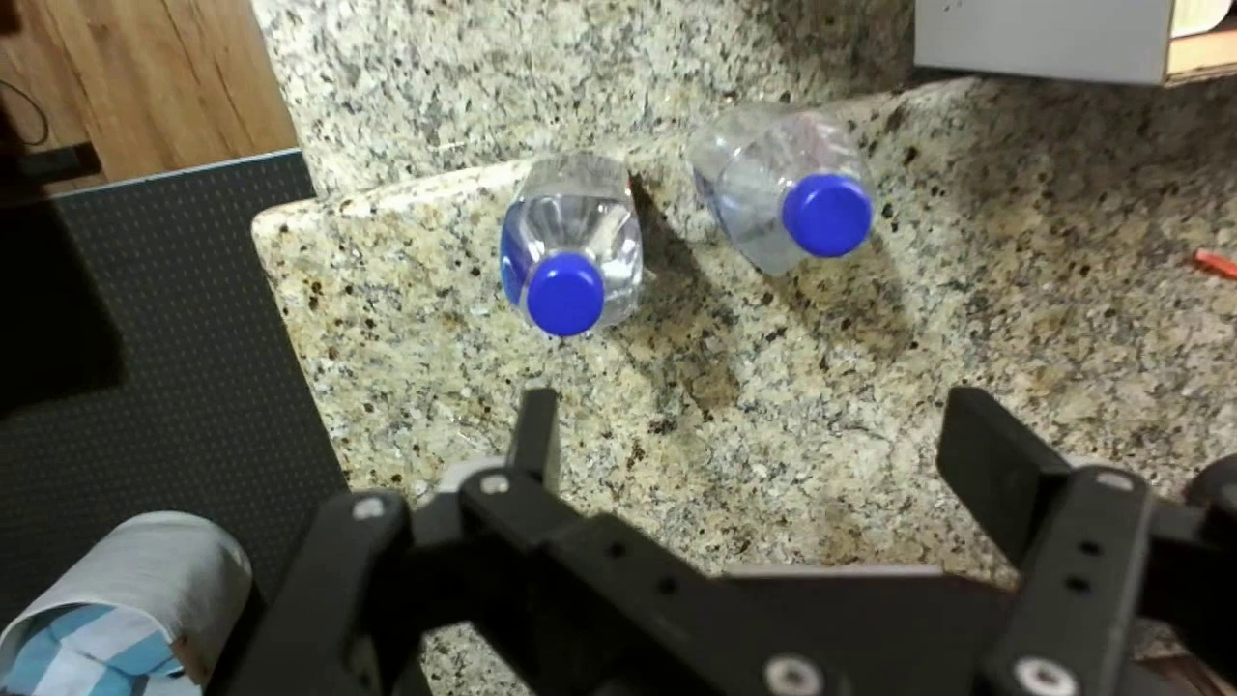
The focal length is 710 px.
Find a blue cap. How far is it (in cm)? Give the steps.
Pixel: (826, 206)
Edge pixels: (782, 215), (872, 215)
Apparent size = 872 - 782 = 90 px
True size ≈ 3.2 cm
Distance = focal length * true size / apparent size = 710 * 3.2 / 90 = 25.2 cm
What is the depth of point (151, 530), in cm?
158.9
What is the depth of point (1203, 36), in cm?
33.8
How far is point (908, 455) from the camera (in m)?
0.52
